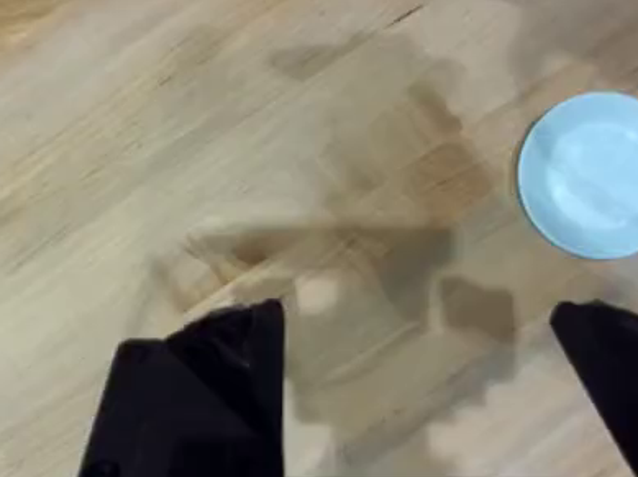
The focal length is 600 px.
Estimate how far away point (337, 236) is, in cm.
41.9
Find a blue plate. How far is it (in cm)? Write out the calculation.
Location: (604, 177)
Endpoints: (602, 92), (602, 258)
Size in the image = 258 − 92 = 166 px
Real size ≈ 11.4 cm
Depth = focal length × real size / size in the image = 600 × 11.4 / 166 = 41.2 cm
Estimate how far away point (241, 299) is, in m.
0.42
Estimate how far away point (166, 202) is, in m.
0.42
